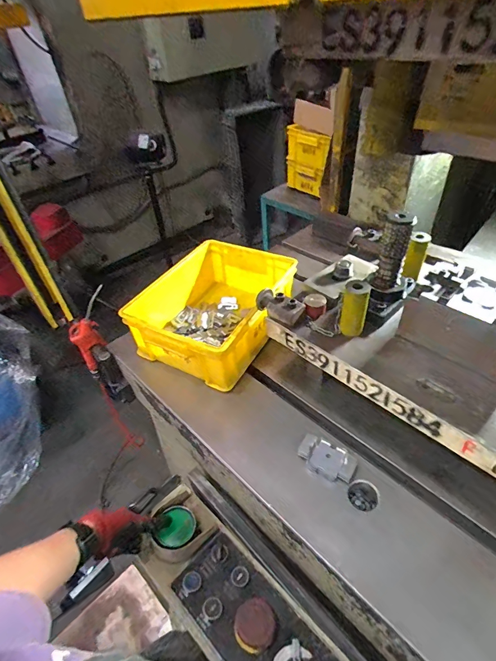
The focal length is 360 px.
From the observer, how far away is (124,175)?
83.70 inches

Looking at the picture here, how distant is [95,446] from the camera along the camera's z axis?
5.921 feet

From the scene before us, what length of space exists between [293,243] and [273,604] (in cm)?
97.8

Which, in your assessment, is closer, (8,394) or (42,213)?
(8,394)

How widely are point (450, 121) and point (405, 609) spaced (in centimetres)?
59.4

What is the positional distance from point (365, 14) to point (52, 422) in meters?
2.035

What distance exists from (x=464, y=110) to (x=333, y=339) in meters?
0.366

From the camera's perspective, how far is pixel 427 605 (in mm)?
458

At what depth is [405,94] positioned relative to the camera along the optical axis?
394mm

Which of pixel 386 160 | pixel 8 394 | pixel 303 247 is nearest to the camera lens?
pixel 386 160

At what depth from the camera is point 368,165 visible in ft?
3.295

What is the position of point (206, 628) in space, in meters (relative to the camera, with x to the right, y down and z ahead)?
(-0.063, 0.454, 0.546)

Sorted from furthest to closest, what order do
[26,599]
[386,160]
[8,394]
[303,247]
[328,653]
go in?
[8,394], [303,247], [386,160], [328,653], [26,599]

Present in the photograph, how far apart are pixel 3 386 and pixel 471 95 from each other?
1.920 m

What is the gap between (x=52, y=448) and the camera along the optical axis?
180.8cm

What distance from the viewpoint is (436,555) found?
18.90 inches

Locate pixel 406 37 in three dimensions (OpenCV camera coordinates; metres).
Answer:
(0.154, -0.285, 0.348)

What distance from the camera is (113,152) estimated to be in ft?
6.358

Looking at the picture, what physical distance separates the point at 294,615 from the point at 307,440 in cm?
26.1

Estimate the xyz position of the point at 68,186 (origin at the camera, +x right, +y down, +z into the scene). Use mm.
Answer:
(-998, -804, 2000)

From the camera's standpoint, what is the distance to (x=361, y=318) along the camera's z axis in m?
0.609

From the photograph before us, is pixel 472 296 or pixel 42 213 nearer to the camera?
pixel 472 296
